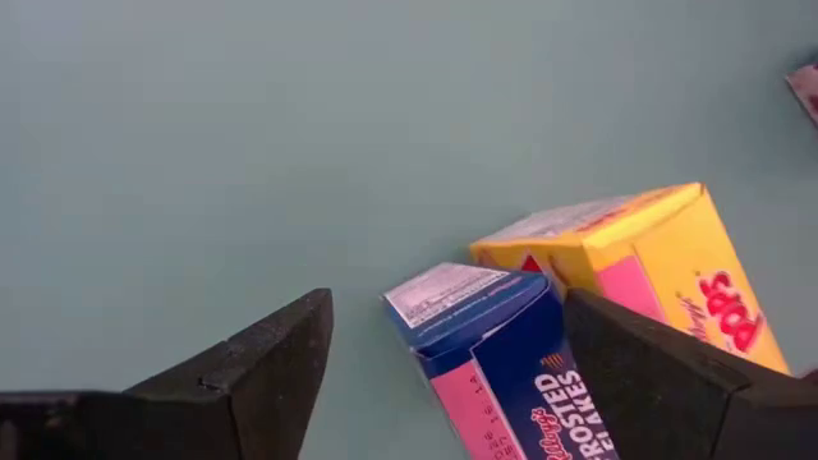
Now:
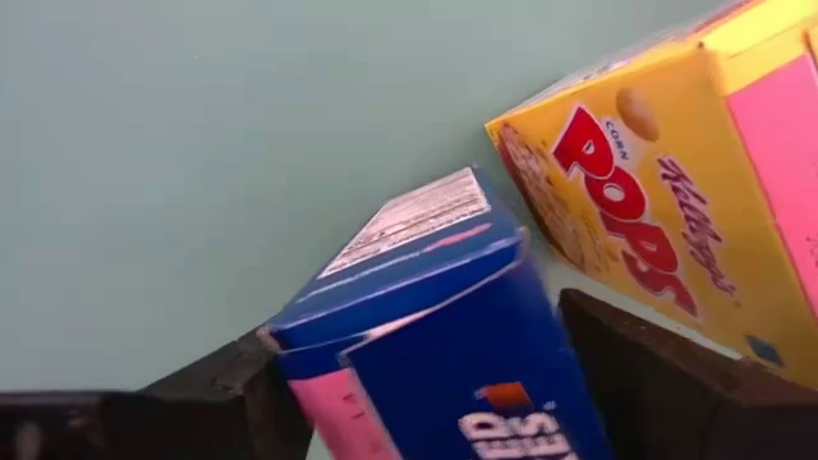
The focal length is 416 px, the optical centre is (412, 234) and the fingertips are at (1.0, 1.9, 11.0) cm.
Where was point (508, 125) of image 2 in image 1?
[485, 251]
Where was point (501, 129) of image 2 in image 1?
[481, 252]
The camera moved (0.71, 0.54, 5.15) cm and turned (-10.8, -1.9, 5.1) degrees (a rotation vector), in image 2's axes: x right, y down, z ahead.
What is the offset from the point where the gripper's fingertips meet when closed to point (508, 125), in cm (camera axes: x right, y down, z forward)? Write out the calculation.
Match in image 1: (485, 251)
Lens distortion: small
Corrected for the turn = (485, 251) rotated by (10.8, 1.9, -5.1) degrees = (498, 165)
Shift in y = 165 - 125 = 40 px
Pixels from centre = 165 - 234 = -69 px
Depth = (focal length * move down - pixels from centre * move ahead) / shift = (416 * 0.54 - (-69) * 5.15) / 40 = (224.64 - (-355.35)) / 40 = 579.99 / 40 = 14.5 cm
Right of the camera = (x - centre x) * depth / focal length = (508 - 412) * 14.5 / 416 = 3.3 cm
Down from the camera = (y - centre y) * depth / focal length = (125 - 234) * 14.5 / 416 = -3.8 cm
Offset = (right, down, depth) - fingertips = (3.3, -3.8, 14.5) - (1.0, 1.9, 11.0) = (2.3, -5.7, 3.5) cm
Between the fingers? no
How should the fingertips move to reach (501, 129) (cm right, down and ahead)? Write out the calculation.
Match in image 1: (481, 252)
Lens distortion: small
Corrected for the turn = (481, 252) rotated by (10.8, 1.9, -5.1) degrees = (494, 166)
Shift in y = 166 - 129 = 37 px
Pixels from centre = 166 - 234 = -68 px
Depth = (focal length * move down - pixels from centre * move ahead) / shift = (416 * 0.54 - (-68) * 5.15) / 37 = (224.64 - (-350.2)) / 37 = 574.84 / 37 = 15.5 cm
Right of the camera = (x - centre x) * depth / focal length = (501 - 412) * 15.5 / 416 = 3.3 cm
Down from the camera = (y - centre y) * depth / focal length = (129 - 234) * 15.5 / 416 = -3.9 cm
Offset = (right, down, depth) - fingertips = (3.3, -3.9, 15.5) - (1.0, 1.9, 11.0) = (2.3, -5.8, 4.5) cm
Between the fingers? no
